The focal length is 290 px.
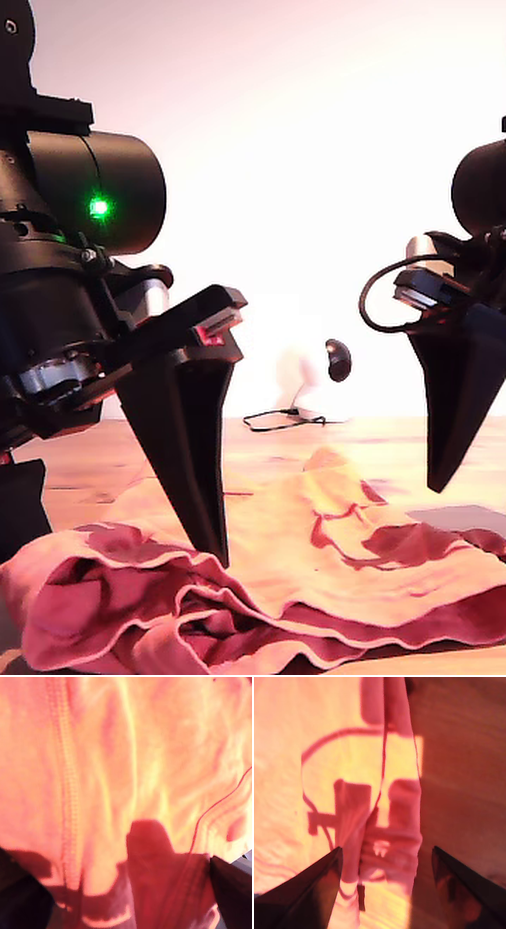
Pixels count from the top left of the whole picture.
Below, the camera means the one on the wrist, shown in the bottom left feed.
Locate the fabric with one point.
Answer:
[125, 761]

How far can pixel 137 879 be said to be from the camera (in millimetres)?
128

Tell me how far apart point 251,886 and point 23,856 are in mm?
78

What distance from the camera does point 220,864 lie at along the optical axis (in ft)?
0.397

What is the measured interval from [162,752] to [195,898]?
0.067 metres

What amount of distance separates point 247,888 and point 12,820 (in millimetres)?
81

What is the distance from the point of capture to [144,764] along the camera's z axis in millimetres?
124

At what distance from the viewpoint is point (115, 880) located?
110 mm

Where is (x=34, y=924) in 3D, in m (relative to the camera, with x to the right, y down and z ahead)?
(-0.033, 0.044, 0.104)

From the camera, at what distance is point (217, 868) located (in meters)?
0.120

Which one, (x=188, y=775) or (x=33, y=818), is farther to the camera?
(x=188, y=775)

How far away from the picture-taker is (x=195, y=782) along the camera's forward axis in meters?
0.139

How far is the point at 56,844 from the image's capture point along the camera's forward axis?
98mm

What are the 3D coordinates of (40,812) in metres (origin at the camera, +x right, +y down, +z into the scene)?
(-0.028, 0.003, 0.096)

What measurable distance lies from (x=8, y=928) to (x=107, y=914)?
0.035 metres

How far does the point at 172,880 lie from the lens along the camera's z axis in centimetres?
13.1

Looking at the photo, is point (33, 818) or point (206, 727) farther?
point (206, 727)
